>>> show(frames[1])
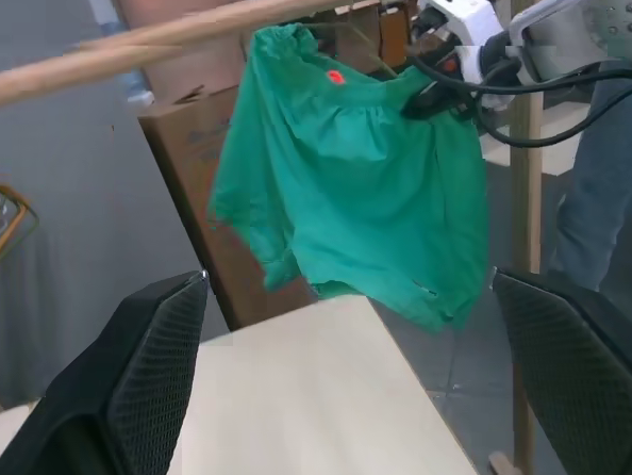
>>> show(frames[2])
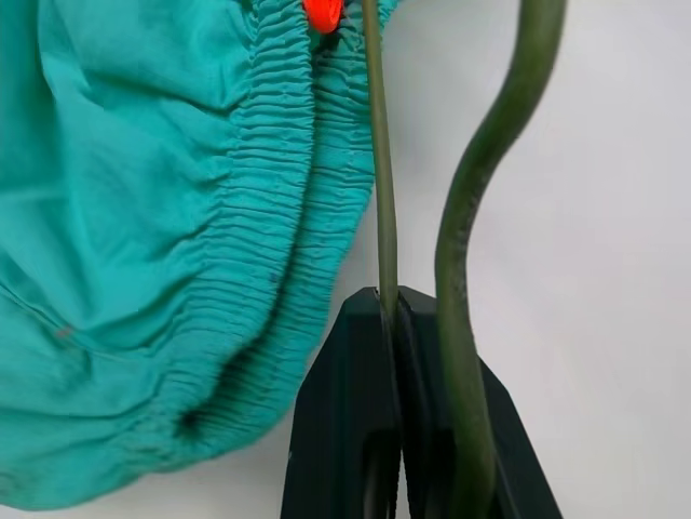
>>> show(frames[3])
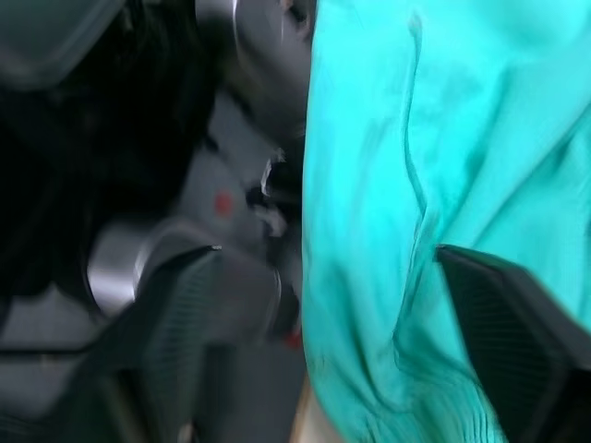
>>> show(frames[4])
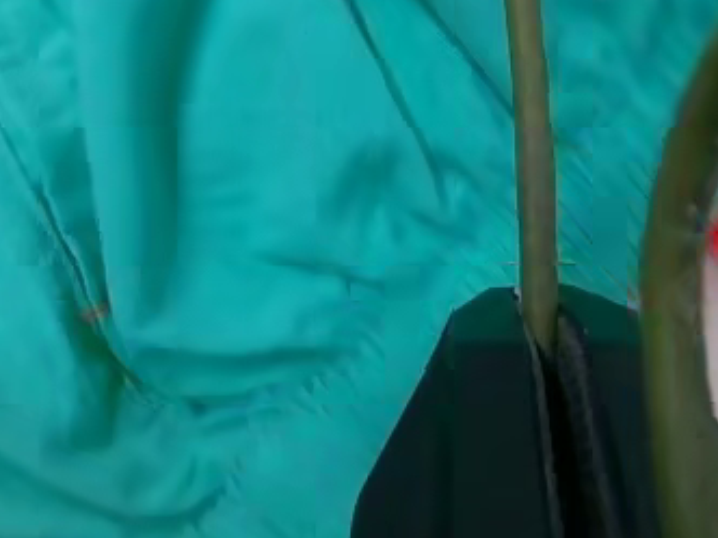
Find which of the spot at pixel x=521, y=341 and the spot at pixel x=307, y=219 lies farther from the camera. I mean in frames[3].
the spot at pixel x=307, y=219
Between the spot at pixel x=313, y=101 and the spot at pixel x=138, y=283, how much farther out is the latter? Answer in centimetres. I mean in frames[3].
11.0 cm
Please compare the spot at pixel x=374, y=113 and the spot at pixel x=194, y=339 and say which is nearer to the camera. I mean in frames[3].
the spot at pixel x=194, y=339
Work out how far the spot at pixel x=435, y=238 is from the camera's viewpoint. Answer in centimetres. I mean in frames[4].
12.9 cm
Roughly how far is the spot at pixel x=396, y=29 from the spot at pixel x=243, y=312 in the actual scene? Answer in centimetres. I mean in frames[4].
5.0 cm
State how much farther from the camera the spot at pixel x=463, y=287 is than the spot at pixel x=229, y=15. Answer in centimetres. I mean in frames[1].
11.2 cm
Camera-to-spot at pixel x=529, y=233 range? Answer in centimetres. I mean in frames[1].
53.8 cm
